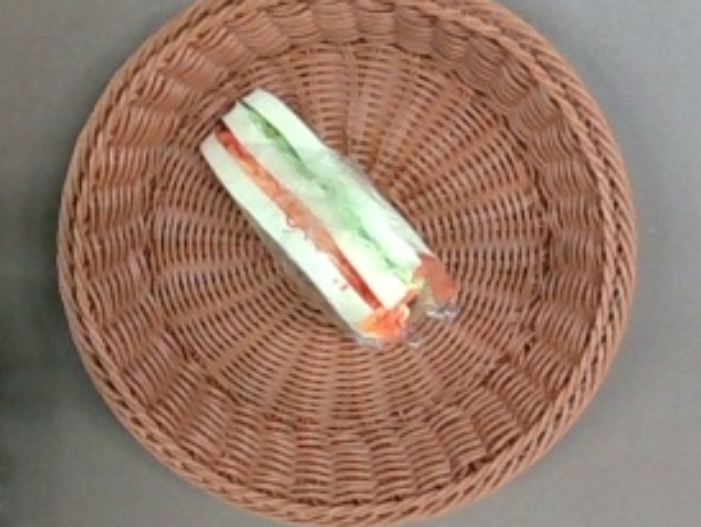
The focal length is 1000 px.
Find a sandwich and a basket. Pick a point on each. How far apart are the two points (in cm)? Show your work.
Sandwich: at (328, 213), depth ≈ 45.9 cm
Basket: at (523, 367), depth ≈ 54.0 cm
Difference in the image plane ≈ 13.2 cm
Depth difference = 54.0 - 45.9 = 8.1 cm
Distance = √(difference in the image plane² + depth difference²) = √(13.2² + 8.1²) = 15.5 cm
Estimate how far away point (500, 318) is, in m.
0.546
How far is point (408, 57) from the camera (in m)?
0.519
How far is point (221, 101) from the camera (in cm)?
52.7
